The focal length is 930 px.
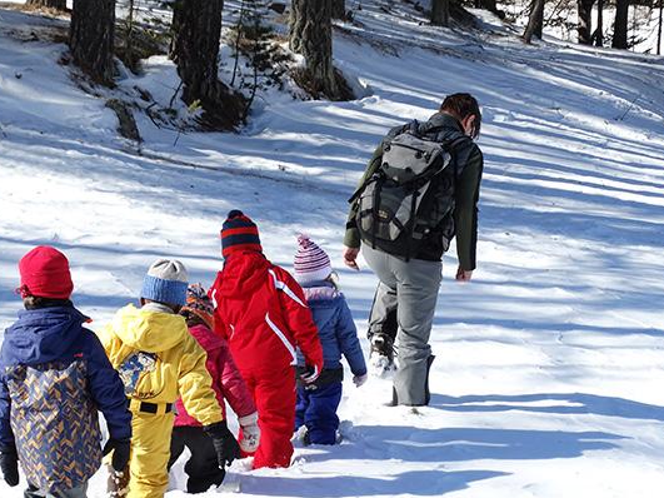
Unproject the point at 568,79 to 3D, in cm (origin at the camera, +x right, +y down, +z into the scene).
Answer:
(566, -405, 2249)

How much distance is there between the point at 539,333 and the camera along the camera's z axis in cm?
759

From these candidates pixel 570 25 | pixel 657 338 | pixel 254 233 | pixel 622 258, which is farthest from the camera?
pixel 570 25

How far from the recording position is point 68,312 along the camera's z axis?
383cm

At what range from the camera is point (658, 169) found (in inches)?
623

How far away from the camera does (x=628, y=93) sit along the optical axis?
22895mm

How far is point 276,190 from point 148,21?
18.1 feet

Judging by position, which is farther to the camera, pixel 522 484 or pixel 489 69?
pixel 489 69

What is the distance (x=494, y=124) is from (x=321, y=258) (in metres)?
12.1

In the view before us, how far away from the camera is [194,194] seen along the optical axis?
10370 mm

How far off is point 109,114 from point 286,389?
7.84 m

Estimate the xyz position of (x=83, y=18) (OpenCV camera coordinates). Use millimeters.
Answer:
(-3365, -3114, 12672)

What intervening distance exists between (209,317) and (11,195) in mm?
5204

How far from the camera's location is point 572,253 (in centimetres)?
1020

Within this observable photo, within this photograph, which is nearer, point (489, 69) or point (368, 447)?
point (368, 447)

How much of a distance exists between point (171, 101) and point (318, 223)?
4254 millimetres

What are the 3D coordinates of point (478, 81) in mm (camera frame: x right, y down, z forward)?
(3132, -3566, 20090)

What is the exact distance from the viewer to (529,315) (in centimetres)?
801

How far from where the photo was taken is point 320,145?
13745mm

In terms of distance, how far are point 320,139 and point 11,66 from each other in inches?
175

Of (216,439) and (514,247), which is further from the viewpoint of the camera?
(514,247)

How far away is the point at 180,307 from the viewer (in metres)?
4.39

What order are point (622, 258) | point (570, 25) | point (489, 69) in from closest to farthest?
point (622, 258) < point (489, 69) < point (570, 25)
